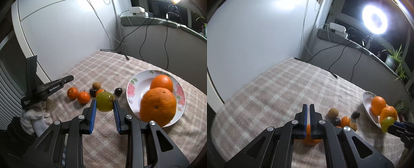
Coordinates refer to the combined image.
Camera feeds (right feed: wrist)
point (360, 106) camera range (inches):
9.4
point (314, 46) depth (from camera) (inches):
21.9
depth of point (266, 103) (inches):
6.2
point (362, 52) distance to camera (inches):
17.5
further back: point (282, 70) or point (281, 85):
point (282, 70)
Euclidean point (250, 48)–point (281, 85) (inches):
5.7
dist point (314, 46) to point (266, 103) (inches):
21.3
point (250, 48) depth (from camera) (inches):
6.0
